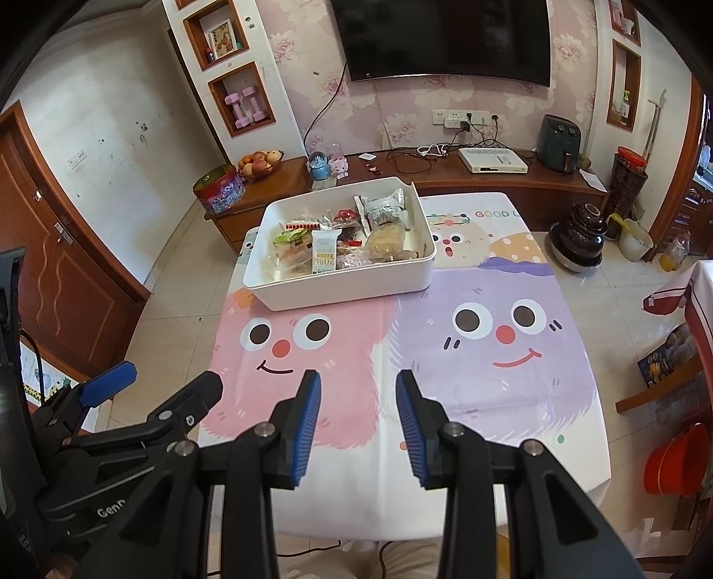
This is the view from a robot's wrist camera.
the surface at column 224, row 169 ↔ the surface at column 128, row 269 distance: 121 centimetres
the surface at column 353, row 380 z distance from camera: 39 centimetres
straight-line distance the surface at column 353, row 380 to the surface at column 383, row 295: 15 centimetres
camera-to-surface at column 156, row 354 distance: 136 centimetres
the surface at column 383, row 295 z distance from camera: 45 centimetres
